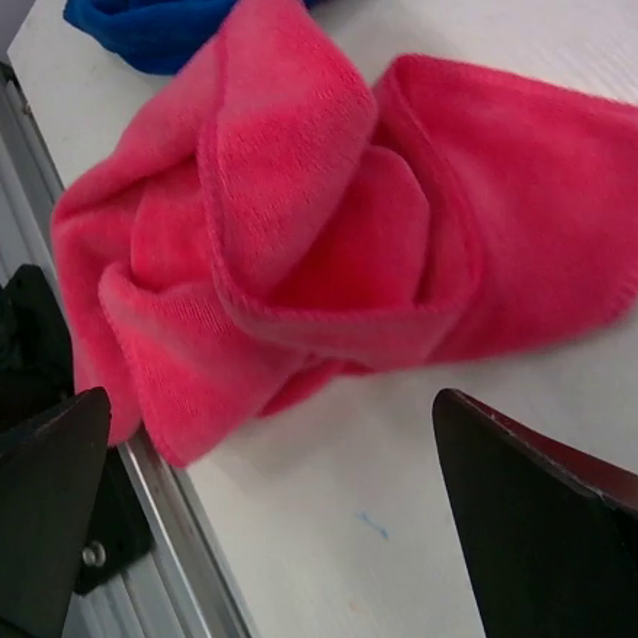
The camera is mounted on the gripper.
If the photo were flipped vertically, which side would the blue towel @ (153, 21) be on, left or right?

left

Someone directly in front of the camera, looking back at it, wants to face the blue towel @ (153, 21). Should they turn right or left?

right

